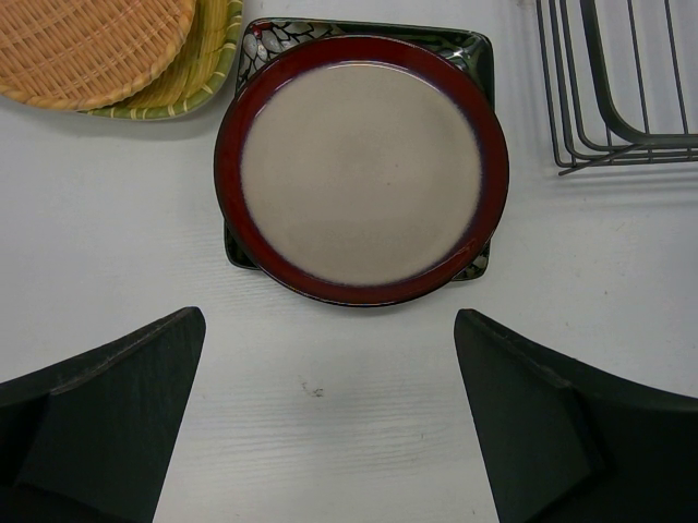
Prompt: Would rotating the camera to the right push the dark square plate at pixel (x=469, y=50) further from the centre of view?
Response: No

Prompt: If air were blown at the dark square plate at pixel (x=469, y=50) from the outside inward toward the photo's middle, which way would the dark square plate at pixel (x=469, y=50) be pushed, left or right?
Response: Left

